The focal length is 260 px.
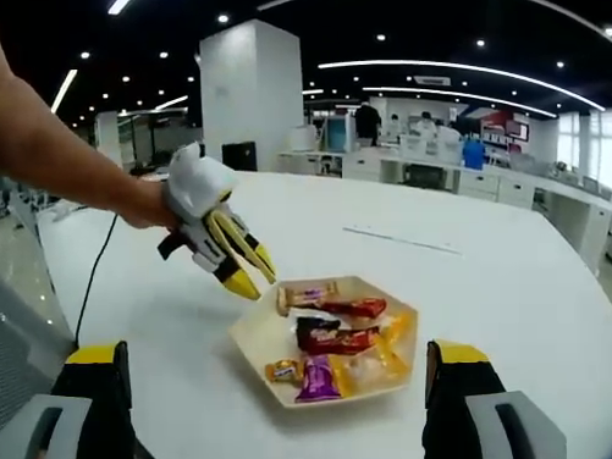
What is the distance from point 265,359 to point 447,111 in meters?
6.923

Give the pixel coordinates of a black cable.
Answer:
[91,281]

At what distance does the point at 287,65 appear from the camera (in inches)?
117.45

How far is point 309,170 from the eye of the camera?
10.067 feet

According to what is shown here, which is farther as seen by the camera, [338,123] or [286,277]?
[338,123]

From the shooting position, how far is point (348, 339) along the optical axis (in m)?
0.261

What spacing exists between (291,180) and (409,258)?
0.866 metres

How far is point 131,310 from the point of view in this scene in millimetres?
312

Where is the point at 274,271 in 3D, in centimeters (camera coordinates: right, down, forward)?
(-4.5, 6.1, 36.5)

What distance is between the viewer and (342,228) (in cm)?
63.2

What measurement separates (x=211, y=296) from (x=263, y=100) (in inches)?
115.08

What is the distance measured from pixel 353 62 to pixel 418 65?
1.420 m

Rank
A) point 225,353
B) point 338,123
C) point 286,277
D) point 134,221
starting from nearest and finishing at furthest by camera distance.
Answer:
point 225,353 < point 134,221 < point 286,277 < point 338,123

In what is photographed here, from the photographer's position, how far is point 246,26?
7.825 ft

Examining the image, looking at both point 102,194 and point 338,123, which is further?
point 338,123

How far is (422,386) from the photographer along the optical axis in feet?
0.700

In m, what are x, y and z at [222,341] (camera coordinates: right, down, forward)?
(-0.098, 0.136, 0.280)

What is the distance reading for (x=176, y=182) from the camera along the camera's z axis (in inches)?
10.27
